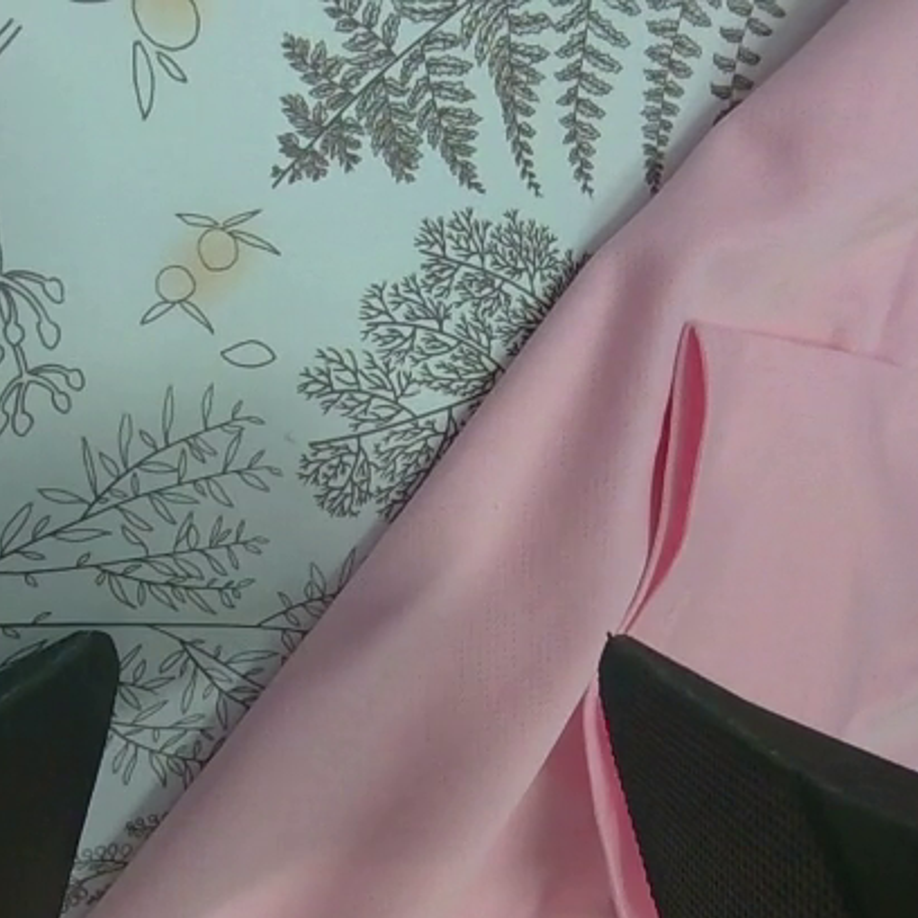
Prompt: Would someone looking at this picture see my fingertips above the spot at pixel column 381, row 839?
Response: Yes.

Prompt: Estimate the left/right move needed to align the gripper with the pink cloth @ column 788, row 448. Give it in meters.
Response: Just about 0.101 meters right.

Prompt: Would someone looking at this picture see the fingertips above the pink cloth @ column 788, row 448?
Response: No.

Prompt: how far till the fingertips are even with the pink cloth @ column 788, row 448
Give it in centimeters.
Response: I'd say 6.7 centimeters.

